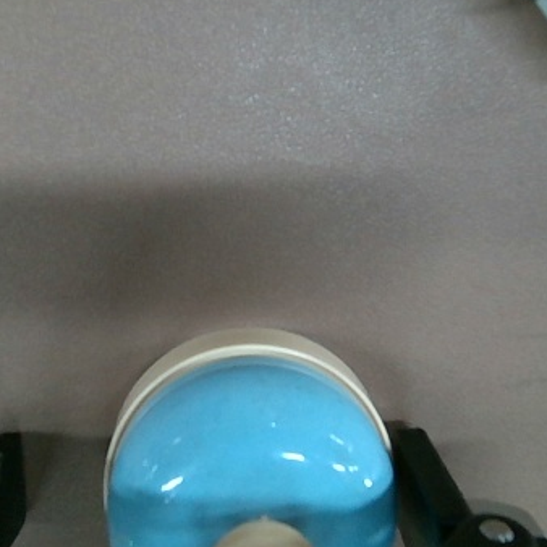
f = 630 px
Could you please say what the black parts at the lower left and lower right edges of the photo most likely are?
They are most likely the fingers of the gripper that the camera is mounted on.
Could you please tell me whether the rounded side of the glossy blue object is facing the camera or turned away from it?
The rounded side is facing the camera.
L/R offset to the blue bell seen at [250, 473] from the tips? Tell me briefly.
For the blue bell seen at [250, 473]: 1.0 centimetres right.
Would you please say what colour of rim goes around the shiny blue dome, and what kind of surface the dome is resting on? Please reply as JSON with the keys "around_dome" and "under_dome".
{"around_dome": "beige rim", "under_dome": "plain greyish-brown surface"}
